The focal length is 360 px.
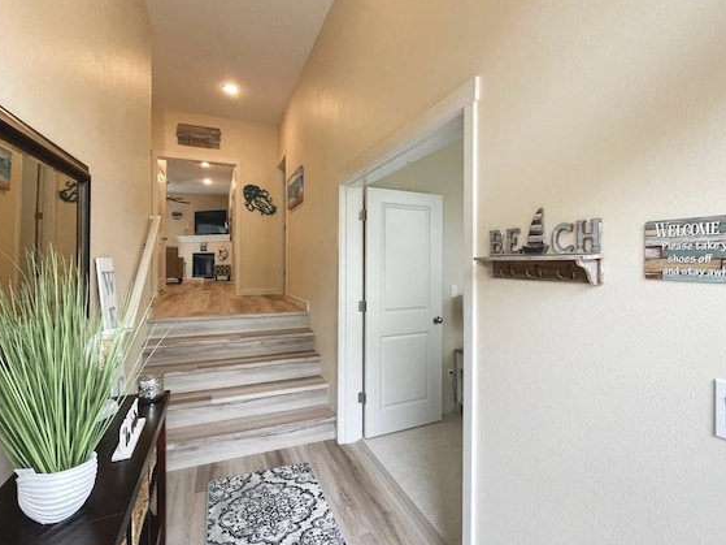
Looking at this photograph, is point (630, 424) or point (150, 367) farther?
point (150, 367)

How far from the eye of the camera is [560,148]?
1006 mm

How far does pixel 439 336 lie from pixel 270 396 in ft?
5.05

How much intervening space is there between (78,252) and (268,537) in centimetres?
168

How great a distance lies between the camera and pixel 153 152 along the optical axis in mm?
5081

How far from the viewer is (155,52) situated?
369 cm

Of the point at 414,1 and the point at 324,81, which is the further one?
the point at 324,81

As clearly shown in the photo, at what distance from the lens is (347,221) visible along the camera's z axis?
2.77 meters

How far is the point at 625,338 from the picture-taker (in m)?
0.86

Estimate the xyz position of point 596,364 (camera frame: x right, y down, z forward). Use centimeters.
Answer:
(62, 24, 93)

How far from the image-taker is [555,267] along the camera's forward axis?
3.34ft

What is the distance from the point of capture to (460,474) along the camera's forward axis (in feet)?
7.95

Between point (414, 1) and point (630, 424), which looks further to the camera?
point (414, 1)

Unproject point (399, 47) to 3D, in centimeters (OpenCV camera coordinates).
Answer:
(20, -120, 188)

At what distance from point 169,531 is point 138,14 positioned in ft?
11.4

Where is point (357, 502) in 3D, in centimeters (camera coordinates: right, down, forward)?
(-3, 138, 219)

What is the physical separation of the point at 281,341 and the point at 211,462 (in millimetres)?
1200

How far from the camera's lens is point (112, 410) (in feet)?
4.43

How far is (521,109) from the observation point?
1.13m

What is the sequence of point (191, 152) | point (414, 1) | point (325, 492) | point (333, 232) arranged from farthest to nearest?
1. point (191, 152)
2. point (333, 232)
3. point (325, 492)
4. point (414, 1)

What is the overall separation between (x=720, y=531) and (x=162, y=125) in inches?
245

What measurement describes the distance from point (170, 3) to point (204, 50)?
0.64 meters

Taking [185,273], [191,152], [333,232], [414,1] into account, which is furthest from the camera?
[185,273]
